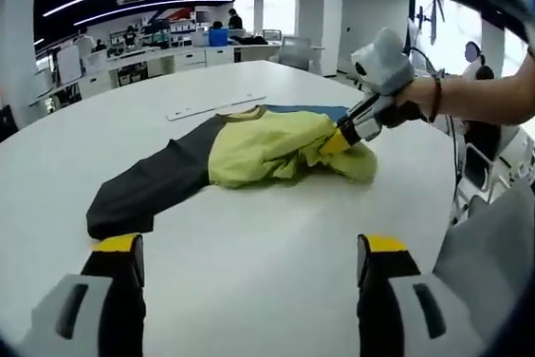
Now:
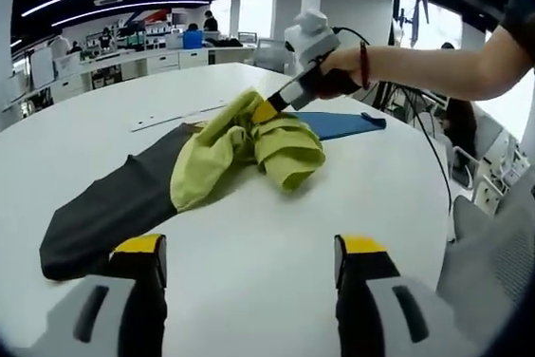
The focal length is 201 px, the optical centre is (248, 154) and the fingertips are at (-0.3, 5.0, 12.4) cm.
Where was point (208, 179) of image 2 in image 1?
[247, 164]
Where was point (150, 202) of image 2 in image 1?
[189, 177]
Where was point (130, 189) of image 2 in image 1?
[170, 167]
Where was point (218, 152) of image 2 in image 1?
[257, 143]
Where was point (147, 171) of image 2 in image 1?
[187, 152]
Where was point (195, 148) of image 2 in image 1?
[232, 137]
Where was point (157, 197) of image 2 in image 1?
[196, 173]
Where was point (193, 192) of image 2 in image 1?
[232, 173]
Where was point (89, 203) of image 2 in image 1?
[134, 177]
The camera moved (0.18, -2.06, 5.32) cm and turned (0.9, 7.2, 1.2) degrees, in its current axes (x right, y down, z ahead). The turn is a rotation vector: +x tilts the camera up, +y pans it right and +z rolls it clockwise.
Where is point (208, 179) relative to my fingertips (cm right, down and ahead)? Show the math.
Same point in image 1: (247, 164)
Lens distortion: too large to triangulate
Depth ≈ 24.6 cm
Right of the camera ≈ -5.0 cm
Down from the camera ≈ 3.2 cm
From the fingertips = (right, down, depth) − fingertips = (-5.0, 3.2, 24.6) − (-0.3, 5.0, 12.4) = (-4.7, -1.8, 12.2) cm
Between the fingers? no
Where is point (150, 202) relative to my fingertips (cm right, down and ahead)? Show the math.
Same point in image 1: (189, 177)
Lens distortion: too large to triangulate
Depth ≈ 22.5 cm
Right of the camera ≈ -12.2 cm
Down from the camera ≈ 6.0 cm
From the fingertips = (right, down, depth) − fingertips = (-12.2, 6.0, 22.5) − (-0.3, 5.0, 12.4) = (-11.9, 1.0, 10.1) cm
Between the fingers? no
